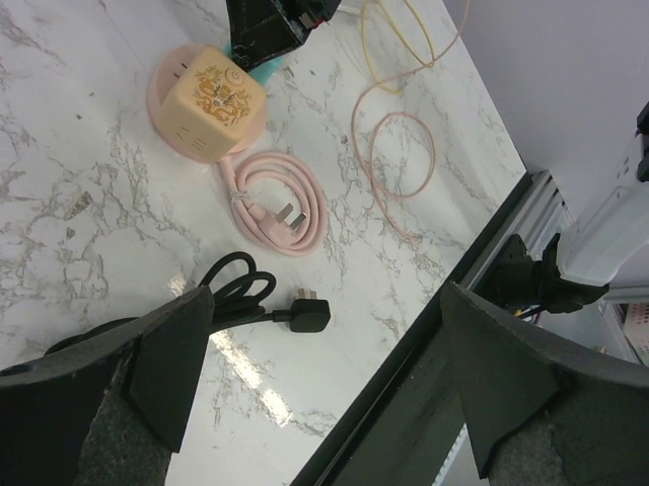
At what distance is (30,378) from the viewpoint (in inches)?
2.64

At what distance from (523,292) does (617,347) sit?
18.13 inches

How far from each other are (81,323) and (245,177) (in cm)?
18.1

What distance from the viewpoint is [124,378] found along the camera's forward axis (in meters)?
0.085

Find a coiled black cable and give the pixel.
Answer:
(243, 288)

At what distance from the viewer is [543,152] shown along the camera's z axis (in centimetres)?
74.9

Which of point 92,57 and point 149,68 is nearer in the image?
point 92,57

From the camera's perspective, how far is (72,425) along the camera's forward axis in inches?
2.69

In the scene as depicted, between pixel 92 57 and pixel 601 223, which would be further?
pixel 601 223

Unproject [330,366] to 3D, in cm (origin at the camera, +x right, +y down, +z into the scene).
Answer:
(0.0, 12.4, 40.5)

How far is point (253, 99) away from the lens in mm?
299

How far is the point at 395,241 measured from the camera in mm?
489

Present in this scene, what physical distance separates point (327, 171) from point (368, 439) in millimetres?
291

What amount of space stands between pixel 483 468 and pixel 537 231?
681 millimetres

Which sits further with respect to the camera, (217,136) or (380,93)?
(380,93)

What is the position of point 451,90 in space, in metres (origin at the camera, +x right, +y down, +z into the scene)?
(0.189, -0.240, 0.616)

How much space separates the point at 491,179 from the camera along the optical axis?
642 mm

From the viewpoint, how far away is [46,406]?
0.062 m
